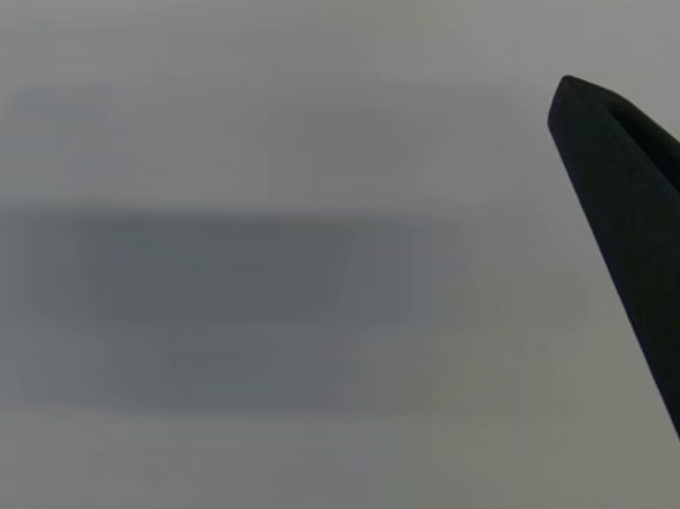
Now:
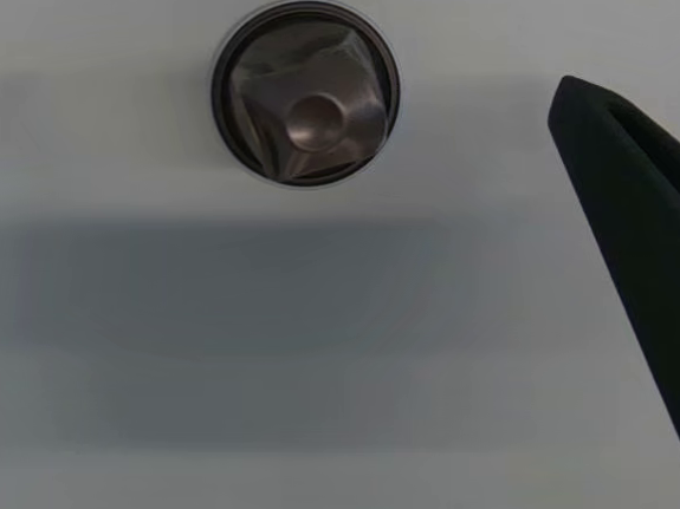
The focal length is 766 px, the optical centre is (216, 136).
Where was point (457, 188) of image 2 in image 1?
out of view
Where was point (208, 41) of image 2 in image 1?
out of view
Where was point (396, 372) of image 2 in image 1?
[380, 93]
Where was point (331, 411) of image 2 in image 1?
[319, 130]
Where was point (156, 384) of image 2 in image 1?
[159, 97]
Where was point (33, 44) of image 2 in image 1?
out of view
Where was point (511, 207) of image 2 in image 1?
out of view
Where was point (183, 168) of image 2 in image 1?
out of view
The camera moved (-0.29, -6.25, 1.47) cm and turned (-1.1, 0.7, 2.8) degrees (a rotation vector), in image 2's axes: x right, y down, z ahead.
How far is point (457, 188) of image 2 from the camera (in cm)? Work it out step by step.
Same point in image 1: out of view, so can't triangulate
Depth by eye ≈ 14.8 cm
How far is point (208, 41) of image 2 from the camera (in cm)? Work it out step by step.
Same point in image 1: out of view, so can't triangulate
Depth by eye ≈ 14.4 cm
